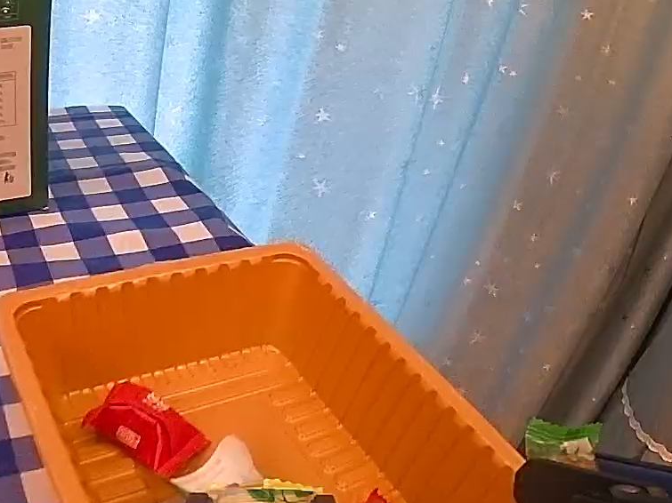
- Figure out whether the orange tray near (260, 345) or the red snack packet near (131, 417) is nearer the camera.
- The red snack packet.
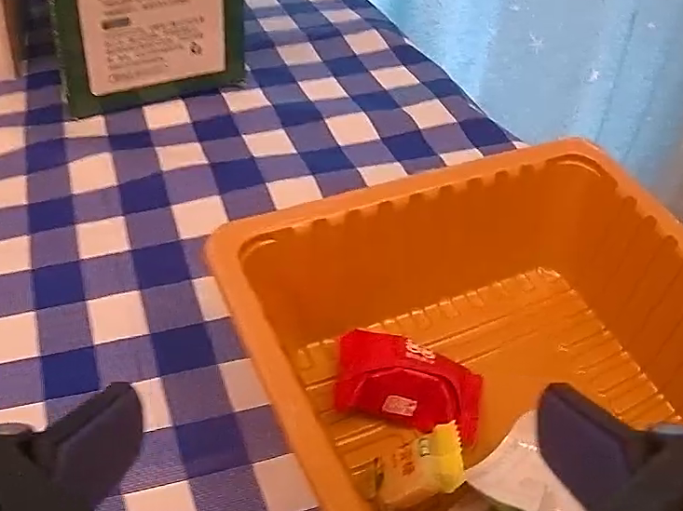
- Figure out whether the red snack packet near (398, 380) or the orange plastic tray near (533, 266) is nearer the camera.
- The red snack packet.
